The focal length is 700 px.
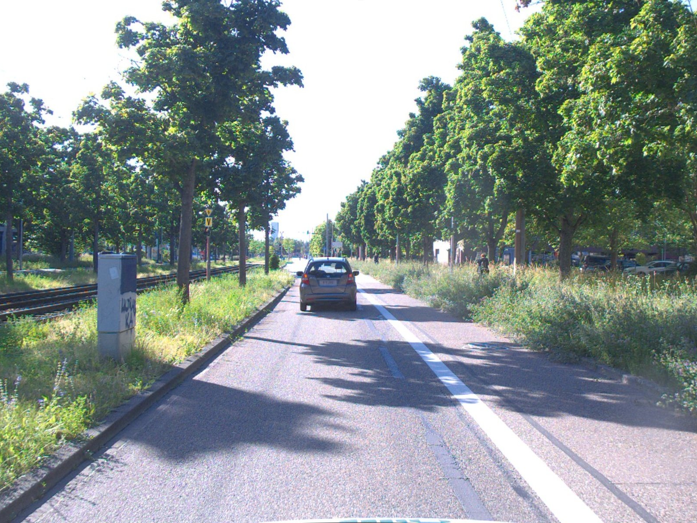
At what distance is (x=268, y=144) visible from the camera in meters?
24.6

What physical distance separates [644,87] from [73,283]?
29.6m

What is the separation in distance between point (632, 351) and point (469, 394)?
2.39 m

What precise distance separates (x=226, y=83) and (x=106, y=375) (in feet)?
24.9

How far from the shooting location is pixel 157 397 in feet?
24.4

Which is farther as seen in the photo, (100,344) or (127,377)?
(100,344)

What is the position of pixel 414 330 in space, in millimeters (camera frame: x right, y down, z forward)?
(1436, 1412, 15163)

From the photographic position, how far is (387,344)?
41.6ft

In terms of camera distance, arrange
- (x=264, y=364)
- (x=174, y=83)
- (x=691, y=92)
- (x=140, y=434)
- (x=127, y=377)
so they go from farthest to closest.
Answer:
(x=174, y=83)
(x=691, y=92)
(x=264, y=364)
(x=127, y=377)
(x=140, y=434)

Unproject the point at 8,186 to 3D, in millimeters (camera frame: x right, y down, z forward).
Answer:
(-15326, -3239, 31922)

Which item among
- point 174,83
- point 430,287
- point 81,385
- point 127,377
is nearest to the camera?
point 81,385

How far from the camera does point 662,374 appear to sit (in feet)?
26.7

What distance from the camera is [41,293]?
99.3ft

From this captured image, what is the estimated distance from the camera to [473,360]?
10689 mm

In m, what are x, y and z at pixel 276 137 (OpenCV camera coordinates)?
(-2.53, -4.19, 24.90)

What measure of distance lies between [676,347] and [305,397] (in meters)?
4.36

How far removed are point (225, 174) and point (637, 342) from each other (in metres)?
17.6

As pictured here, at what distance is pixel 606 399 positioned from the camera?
7.74 metres

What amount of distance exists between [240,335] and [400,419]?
7.42m

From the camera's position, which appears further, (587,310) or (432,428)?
(587,310)

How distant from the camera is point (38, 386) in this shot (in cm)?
727

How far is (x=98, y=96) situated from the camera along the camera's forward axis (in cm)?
1565

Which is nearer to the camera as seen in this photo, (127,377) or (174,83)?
(127,377)
